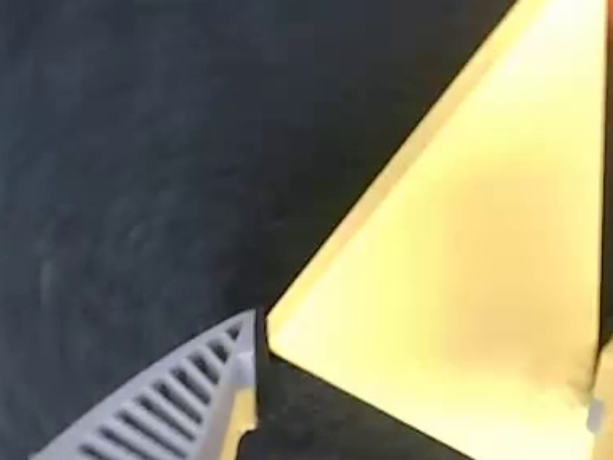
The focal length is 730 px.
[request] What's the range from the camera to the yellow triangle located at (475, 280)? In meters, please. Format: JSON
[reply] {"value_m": 0.105}
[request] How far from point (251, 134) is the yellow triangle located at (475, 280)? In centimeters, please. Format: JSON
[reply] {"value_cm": 3.8}
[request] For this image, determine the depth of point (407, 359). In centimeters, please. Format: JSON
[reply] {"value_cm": 11.2}
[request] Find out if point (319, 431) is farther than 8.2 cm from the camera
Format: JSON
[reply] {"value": true}
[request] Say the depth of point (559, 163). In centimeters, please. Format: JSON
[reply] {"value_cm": 9.7}
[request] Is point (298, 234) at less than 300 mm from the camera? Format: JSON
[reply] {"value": true}
